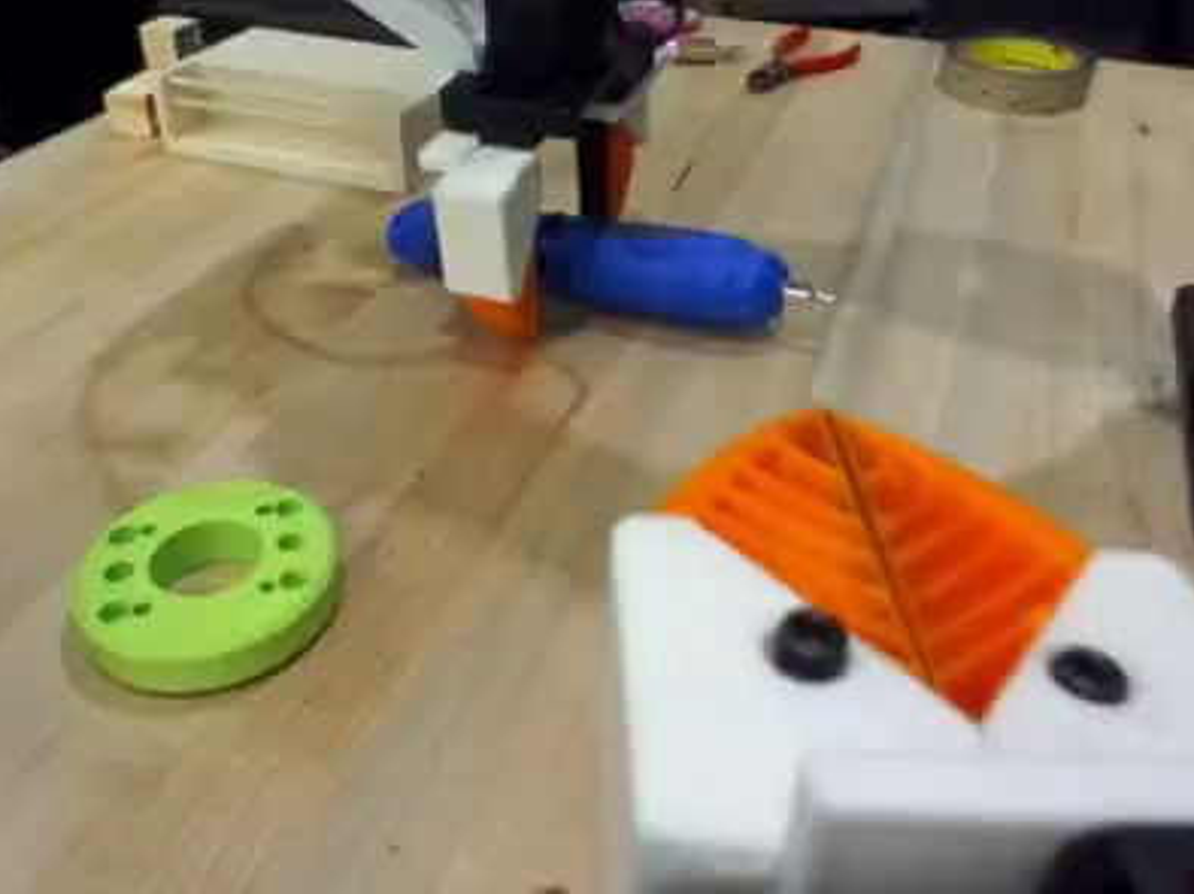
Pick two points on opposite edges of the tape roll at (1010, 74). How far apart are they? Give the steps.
Physical span ~ 10.1 cm
Edge pixels: (944, 60), (1090, 89)
Span in the image = sqrt((1090 - 944)**2 + (89 - 60)**2) = 149 px
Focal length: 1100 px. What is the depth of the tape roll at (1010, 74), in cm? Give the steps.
Distance = focal length * physical span / span in the image = 1100 * 10.1 / 149 = 74.6 cm
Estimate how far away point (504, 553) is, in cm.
40.9
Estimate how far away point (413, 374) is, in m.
0.507
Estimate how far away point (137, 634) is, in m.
0.350
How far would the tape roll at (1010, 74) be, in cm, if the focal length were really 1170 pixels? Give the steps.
Distance = focal length * physical span / span in the image = 1170 * 10.1 / 149 = 79.3 cm
